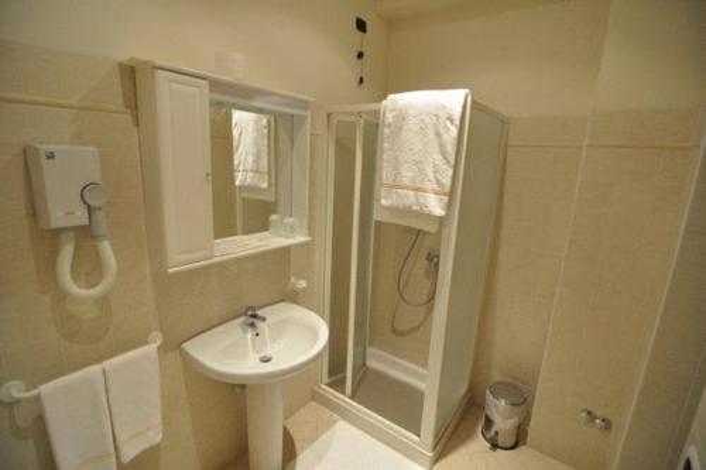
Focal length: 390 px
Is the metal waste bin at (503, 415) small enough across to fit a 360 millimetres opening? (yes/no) yes
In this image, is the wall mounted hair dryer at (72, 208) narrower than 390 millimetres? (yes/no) yes
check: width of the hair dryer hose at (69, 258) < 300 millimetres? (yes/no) yes
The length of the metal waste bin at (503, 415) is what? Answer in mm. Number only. 294
